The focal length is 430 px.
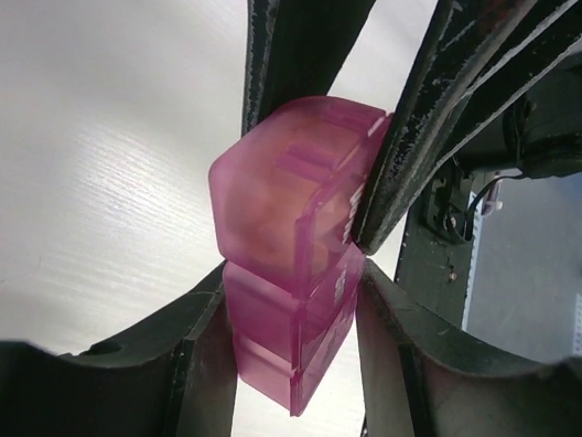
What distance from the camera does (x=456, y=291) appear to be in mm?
429

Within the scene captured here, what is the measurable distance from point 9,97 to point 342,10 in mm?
163

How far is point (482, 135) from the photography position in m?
0.391

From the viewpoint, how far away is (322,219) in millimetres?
79

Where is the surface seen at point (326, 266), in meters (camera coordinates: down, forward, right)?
(0.010, 0.093, 0.008)

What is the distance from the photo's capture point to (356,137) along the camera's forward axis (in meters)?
0.085

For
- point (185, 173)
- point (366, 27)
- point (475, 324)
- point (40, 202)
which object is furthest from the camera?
point (475, 324)

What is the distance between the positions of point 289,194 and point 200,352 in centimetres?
3.7

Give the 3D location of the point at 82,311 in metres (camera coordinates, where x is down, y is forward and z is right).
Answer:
(0.044, 0.204, -0.099)

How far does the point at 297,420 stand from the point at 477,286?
10.58 inches

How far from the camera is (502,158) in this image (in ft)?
1.275

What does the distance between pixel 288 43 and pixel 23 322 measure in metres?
0.174

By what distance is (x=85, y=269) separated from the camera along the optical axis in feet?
0.677

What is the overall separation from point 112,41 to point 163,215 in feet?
0.306

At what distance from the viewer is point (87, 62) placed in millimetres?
211

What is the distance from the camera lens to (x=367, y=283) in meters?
0.122

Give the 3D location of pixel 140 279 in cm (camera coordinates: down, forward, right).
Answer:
(3.2, 22.4, -7.8)

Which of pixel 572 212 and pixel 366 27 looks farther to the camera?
pixel 572 212

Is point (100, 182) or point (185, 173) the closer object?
point (100, 182)

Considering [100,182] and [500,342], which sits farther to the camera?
[500,342]

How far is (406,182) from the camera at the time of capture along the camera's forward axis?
8.7 cm

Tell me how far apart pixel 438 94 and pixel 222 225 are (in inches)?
1.86

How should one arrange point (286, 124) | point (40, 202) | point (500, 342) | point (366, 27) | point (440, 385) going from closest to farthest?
point (440, 385) < point (286, 124) < point (40, 202) < point (366, 27) < point (500, 342)
